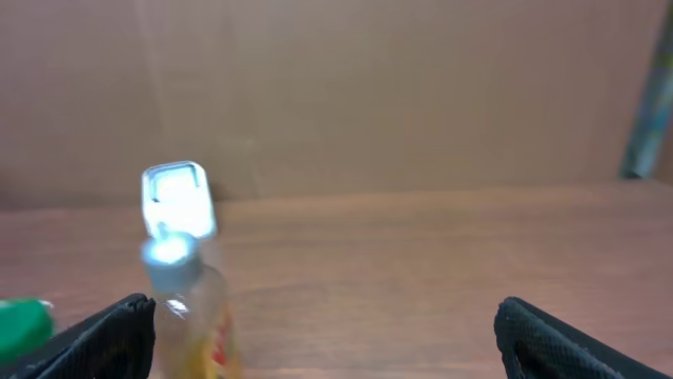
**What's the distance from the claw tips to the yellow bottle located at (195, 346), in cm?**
15.0 cm

